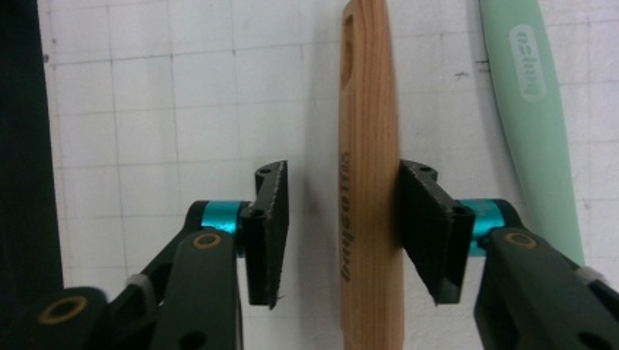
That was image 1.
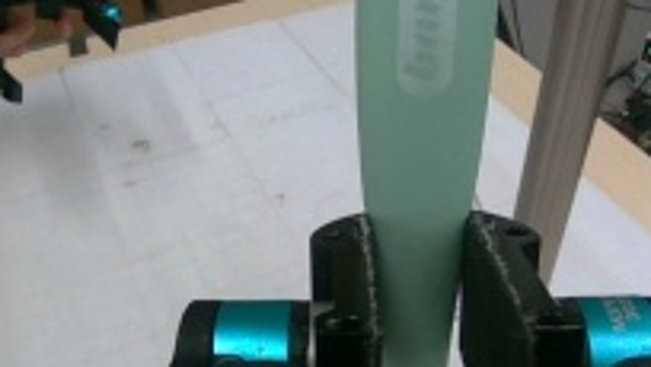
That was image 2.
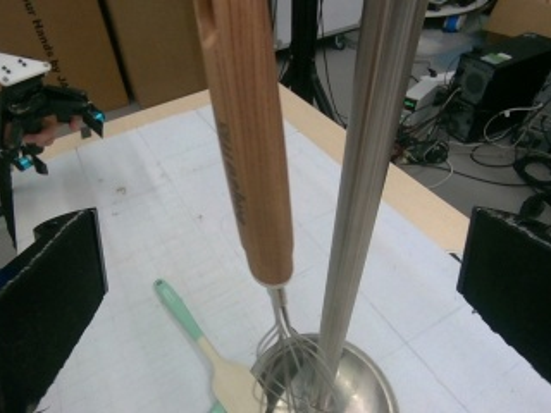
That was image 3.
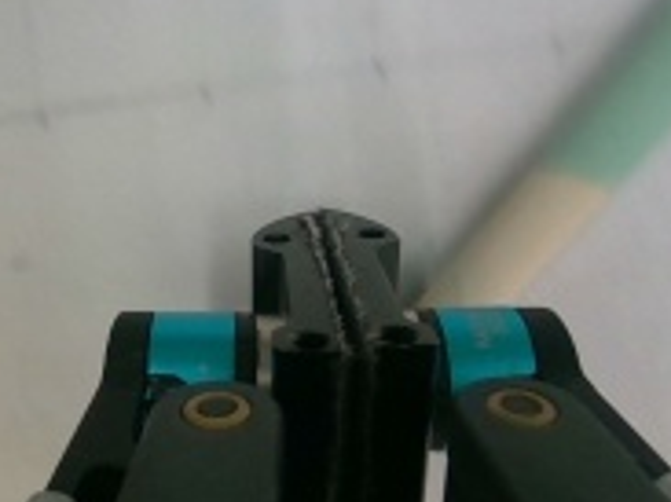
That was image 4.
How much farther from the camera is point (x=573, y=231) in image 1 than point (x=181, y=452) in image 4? 3.8 centimetres.
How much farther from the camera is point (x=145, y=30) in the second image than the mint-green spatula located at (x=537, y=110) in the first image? 75.9 centimetres.
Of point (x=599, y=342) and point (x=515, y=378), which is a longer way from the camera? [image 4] Point (x=599, y=342).
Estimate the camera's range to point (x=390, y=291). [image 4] Approx. 8.1 centimetres.
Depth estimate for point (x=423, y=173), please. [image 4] Approx. 11.2 centimetres.
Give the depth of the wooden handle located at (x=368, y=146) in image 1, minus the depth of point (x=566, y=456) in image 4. 2.9 centimetres.
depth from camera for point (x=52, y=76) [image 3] Approx. 175.9 centimetres.
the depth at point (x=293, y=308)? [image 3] Approx. 44.1 centimetres.
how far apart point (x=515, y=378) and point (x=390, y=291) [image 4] Approx. 1.5 centimetres.
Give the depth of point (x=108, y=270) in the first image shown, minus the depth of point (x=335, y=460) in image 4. 4.8 centimetres.
